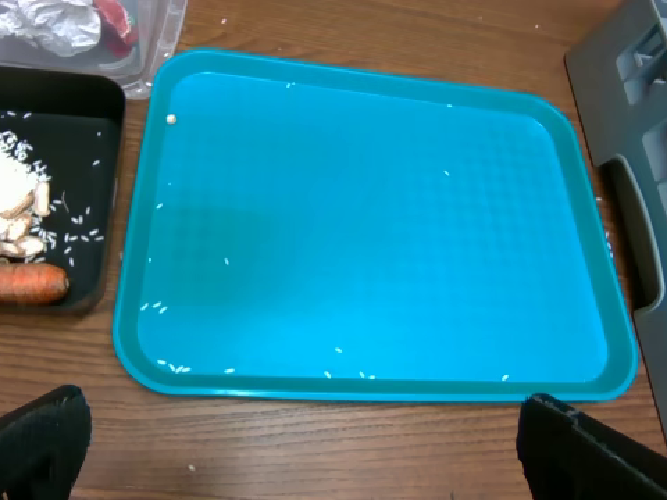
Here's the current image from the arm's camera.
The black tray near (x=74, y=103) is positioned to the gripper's left.
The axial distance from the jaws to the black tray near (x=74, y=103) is 0.307 m.
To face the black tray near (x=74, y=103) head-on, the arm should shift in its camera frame up.
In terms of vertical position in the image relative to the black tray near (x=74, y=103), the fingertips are further down.
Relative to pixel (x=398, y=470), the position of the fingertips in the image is higher.
